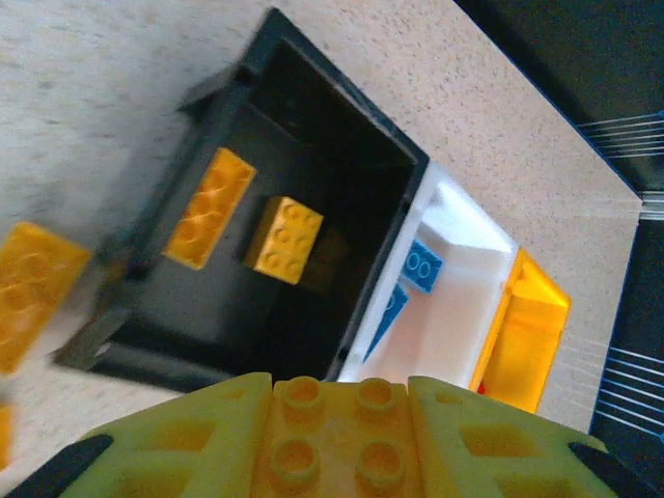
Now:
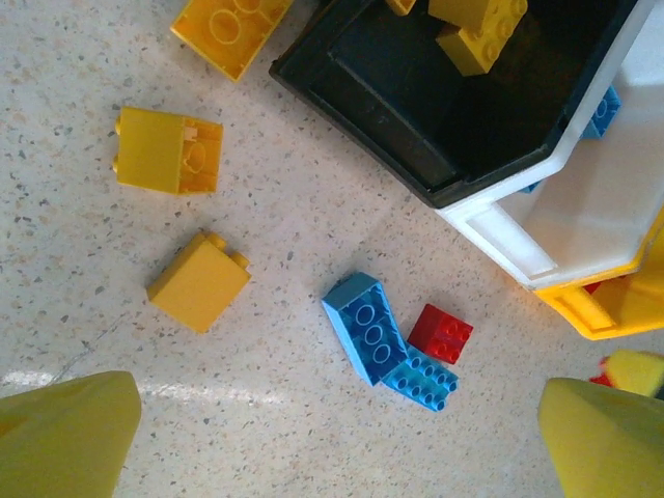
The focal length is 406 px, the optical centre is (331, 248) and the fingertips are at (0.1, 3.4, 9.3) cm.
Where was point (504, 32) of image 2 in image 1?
[306, 247]
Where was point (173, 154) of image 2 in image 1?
out of view
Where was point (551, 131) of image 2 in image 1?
[333, 363]
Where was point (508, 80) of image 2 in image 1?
[319, 284]
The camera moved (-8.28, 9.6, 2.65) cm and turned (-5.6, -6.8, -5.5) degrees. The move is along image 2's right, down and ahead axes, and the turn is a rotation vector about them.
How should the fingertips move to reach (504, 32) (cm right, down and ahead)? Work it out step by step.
Match in image 1: (306, 247)
Lens distortion: small
Corrected for the turn = (306, 247) rotated by (5.6, 6.8, 5.5) degrees = (356, 207)
Shift in y = 207 - 32 = 175 px
Pixels from centre = 207 - 248 = -41 px
Depth = (focal length × move down - pixels from centre × move ahead) / shift = (406 × 9.6 - (-41) × 2.65) / 175 = (3897.6 - (-108.65)) / 175 = 4006.25 / 175 = 22.9 cm
Right of the camera ≈ 9.9 cm
Down from the camera ≈ -12.4 cm
From the fingertips = (right, down, depth) - fingertips = (9.9, -12.4, 22.9) - (0.1, 3.4, 9.3) = (9.8, -15.8, 13.6) cm
If I closed now, would that point be between the fingertips? no
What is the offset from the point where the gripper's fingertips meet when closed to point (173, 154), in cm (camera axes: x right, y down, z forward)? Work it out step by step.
Match in image 1: out of view, so can't triangulate
Depth by eye ≈ 15.8 cm
Right of the camera = (x - centre x) × depth / focal length = (173 - 331) × 15.8 / 406 = -6.1 cm
Down from the camera = (y - centre y) × depth / focal length = (154 - 248) × 15.8 / 406 = -3.7 cm
From the fingertips = (right, down, depth) - fingertips = (-6.1, -3.7, 15.8) - (0.1, 3.4, 9.3) = (-6.2, -7.1, 6.5) cm
If I closed now, would that point be between the fingertips? no
